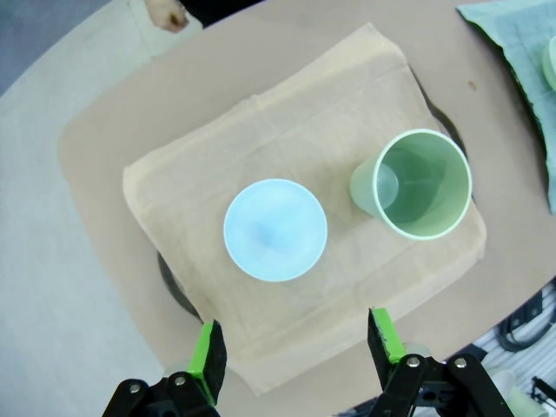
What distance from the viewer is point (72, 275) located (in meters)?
1.133

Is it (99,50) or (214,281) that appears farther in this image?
(99,50)

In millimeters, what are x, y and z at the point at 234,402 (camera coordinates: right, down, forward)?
(-59, 284, 418)

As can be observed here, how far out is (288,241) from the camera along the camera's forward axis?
1.180ft

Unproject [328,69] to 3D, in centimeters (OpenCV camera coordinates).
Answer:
(7.2, -19.0, 37.7)

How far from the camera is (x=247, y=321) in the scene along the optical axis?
394mm

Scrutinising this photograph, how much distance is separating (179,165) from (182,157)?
1.0 cm

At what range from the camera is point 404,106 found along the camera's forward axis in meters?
0.390

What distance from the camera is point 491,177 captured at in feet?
1.373

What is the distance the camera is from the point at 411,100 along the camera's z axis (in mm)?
391

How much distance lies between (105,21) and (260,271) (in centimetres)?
138.5

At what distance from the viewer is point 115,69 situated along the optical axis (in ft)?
3.601

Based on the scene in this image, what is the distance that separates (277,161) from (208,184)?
0.286ft

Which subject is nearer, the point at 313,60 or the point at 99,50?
the point at 313,60

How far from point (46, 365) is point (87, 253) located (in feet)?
2.335

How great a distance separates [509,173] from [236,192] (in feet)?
1.450

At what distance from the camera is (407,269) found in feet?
1.360

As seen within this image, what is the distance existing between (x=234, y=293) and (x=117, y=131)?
0.847 ft

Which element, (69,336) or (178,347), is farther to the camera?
(69,336)

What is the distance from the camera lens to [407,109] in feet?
1.283

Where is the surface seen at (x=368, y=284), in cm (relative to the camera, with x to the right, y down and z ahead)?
(12.9, 9.4, 40.8)
